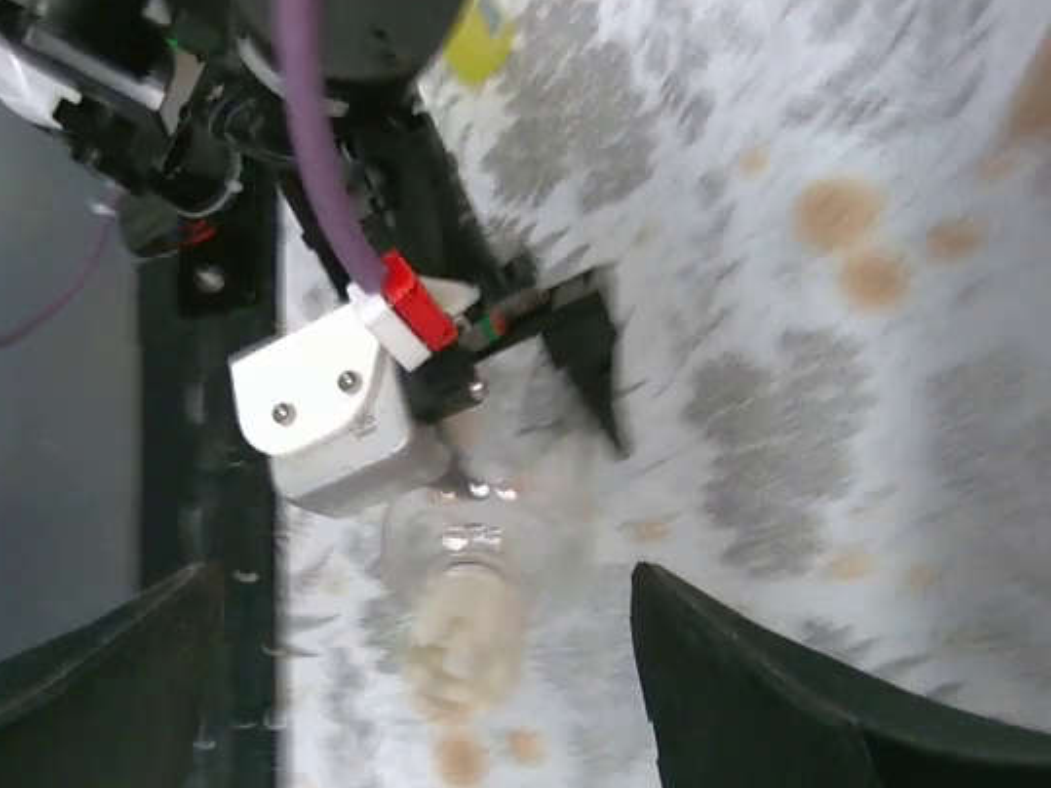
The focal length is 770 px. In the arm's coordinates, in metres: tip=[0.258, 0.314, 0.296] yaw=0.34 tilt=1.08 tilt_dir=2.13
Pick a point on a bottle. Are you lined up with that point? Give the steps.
Bottle: at (480, 41)
Going straight down, the gripper lands at: (629, 584)
Error right in the picture ≈ -0.073 m
Error up in the picture ≈ 0.331 m
Picture right, in the arm's axes = (cos(yaw), sin(yaw)) = (cos(0.34), sin(0.34)) = (0.943, 0.333)
Picture up, in the arm's axes = (-sin(yaw), cos(yaw)) = (-0.333, 0.943)
Move = error right · picture right + error up · picture up = -0.073 · (0.943, 0.333) + 0.331 · (-0.333, 0.943) = (-0.179, 0.288) m
Target = tip + move = (0.258, 0.314) + (-0.179, 0.288) = (0.079, 0.602) m
Length of the move = √((-0.179)² + 0.288²) = 0.339 m
Lined up (within 0.02 m)? 0.339 ≥ 0.02, so no
